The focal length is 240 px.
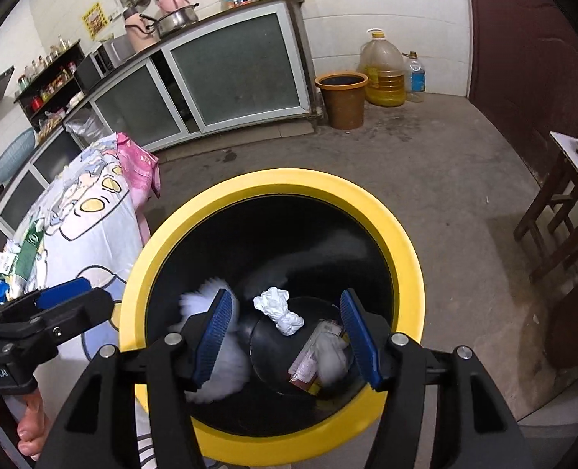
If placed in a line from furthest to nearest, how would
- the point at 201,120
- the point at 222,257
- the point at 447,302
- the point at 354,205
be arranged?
the point at 201,120 → the point at 447,302 → the point at 222,257 → the point at 354,205

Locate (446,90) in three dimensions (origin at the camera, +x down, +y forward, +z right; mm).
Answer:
(-1043, 1183, 1150)

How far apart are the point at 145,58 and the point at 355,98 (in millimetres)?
1090

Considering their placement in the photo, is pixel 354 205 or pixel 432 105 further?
pixel 432 105

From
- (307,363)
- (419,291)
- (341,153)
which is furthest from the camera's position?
(341,153)

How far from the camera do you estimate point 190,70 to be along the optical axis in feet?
2.82

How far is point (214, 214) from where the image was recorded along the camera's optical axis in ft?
0.86

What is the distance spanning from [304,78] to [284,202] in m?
0.92

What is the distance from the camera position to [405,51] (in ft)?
3.38

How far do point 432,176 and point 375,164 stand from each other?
256 millimetres

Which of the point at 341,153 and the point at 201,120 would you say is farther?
the point at 201,120

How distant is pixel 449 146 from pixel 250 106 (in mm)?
1019

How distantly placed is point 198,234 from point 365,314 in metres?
0.22

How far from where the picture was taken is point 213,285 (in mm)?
294

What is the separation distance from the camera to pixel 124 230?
306 millimetres

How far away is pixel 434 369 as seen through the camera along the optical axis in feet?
0.20

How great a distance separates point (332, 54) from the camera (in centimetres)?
117.5

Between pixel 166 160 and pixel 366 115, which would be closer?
pixel 366 115

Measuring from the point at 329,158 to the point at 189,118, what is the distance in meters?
0.82

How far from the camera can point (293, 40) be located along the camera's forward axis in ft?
2.39

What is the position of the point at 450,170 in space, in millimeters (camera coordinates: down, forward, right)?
(-275, 817, 700)

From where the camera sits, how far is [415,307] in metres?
0.13

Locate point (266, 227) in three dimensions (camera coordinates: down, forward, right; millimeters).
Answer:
(-8, 282, -27)
